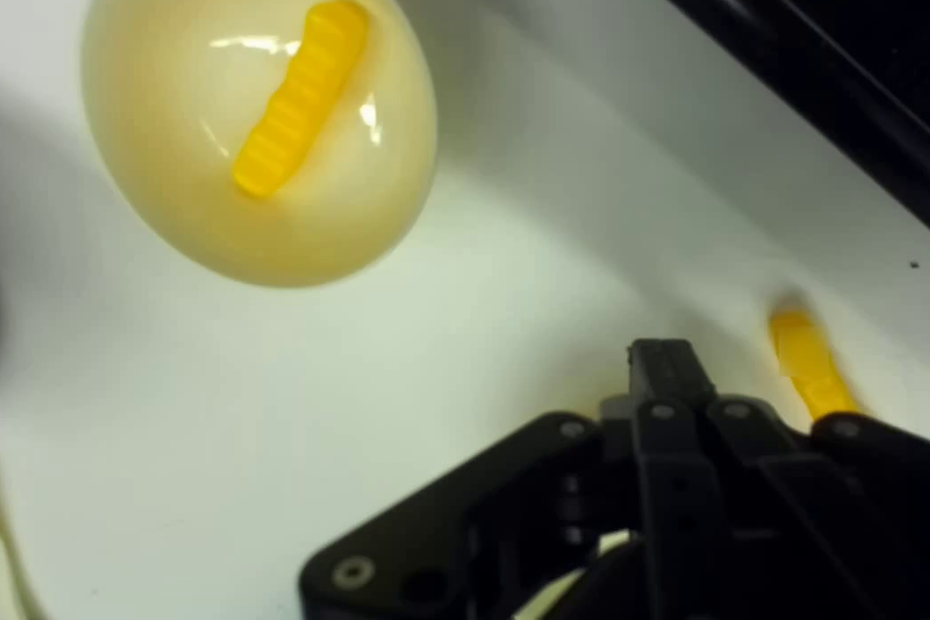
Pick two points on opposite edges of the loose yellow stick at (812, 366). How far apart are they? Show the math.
Real size ≈ 1.3 cm
Edge pixels: (791, 378), (831, 357)
Size in the image = √((831 − 791)² + (378 − 357)²) = 45 px
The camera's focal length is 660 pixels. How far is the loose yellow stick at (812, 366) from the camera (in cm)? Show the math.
Distance = focal length × real size / size in the image = 660 × 1.3 / 45 = 19.1 cm
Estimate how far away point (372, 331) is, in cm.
20.3
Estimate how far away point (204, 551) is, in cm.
24.8
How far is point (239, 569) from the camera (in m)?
0.250
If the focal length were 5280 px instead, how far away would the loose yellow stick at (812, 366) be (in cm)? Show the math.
Distance = focal length × real size / size in the image = 5280 × 1.3 / 45 = 152.5 cm
